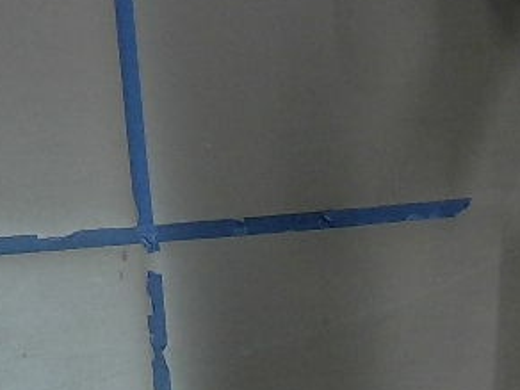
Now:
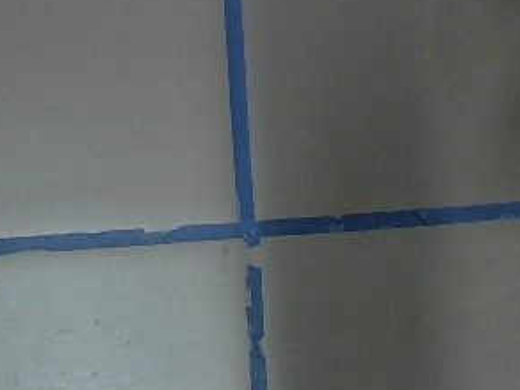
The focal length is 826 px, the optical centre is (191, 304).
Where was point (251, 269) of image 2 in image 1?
[152, 276]
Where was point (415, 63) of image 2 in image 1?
[316, 59]
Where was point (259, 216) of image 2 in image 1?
[157, 220]
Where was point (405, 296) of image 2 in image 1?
[312, 301]
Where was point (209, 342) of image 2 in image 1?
[109, 353]
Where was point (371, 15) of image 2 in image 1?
[269, 9]
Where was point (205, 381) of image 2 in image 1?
out of view
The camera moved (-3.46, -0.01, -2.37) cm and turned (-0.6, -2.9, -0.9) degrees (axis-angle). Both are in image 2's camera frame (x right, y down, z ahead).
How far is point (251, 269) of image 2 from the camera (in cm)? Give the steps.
In image 1: (152, 276)
Lens distortion: small
Corrected for the turn = (152, 276) rotated by (0.6, 2.9, 0.9) degrees = (194, 267)
Shift in x = 194 - 251 = -57 px
Pixels from centre = 194 - 191 = 3 px
Depth = (focal length * move right - pixels from centre * move ahead) / shift = (826 * (-3.46) - 3 * (-2.37)) / (-57) = (-2857.96 - (-7.11)) / (-57) = -2850.85 / (-57) = 50.0 cm
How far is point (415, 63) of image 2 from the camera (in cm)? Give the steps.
In image 1: (316, 59)
Lens distortion: small
Corrected for the turn = (316, 59) rotated by (0.6, 2.9, 0.9) degrees = (364, 50)
Shift in x = 364 - 415 = -51 px
Pixels from centre = 364 - 191 = 173 px
Depth = (focal length * move right - pixels from centre * move ahead) / shift = (826 * (-3.46) - 173 * (-2.37)) / (-51) = (-2857.96 - (-410.01)) / (-51) = -2447.95 / (-51) = 48.0 cm
